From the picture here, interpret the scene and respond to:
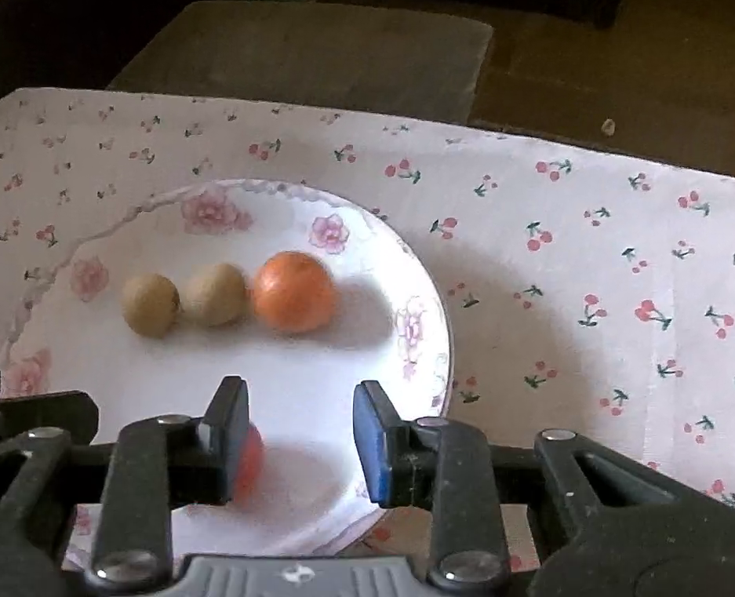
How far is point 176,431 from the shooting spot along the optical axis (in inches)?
3.88

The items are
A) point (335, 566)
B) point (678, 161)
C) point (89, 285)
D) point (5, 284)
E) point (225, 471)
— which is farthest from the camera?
point (678, 161)

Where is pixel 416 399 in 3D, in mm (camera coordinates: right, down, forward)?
(18, 36, 208)

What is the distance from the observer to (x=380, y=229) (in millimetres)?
244

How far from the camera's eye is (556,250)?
27.3 cm

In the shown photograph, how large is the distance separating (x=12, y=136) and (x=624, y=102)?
2.579ft

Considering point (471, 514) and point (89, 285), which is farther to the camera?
point (89, 285)

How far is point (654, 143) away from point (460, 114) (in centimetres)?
51.5

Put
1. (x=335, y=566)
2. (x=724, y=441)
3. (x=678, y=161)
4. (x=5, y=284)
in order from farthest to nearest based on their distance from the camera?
(x=678, y=161) > (x=5, y=284) > (x=724, y=441) > (x=335, y=566)

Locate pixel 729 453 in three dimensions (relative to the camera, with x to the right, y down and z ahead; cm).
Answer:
(15.4, 6.7, 20.6)

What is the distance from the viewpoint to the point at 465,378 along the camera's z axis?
240 millimetres

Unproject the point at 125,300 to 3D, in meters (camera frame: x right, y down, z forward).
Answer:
(-0.104, 0.002, 0.238)

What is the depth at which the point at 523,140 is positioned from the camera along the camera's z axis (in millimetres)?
308

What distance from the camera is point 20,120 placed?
1.219ft

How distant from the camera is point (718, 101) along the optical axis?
77.4cm

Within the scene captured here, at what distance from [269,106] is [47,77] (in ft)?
0.890

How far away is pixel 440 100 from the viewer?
14.39 inches

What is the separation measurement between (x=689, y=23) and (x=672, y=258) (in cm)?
92.7

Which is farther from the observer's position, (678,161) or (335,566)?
(678,161)

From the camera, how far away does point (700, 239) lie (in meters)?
0.267

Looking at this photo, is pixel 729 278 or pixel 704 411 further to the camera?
pixel 729 278

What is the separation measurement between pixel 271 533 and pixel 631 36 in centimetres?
99.3

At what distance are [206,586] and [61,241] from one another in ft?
0.970
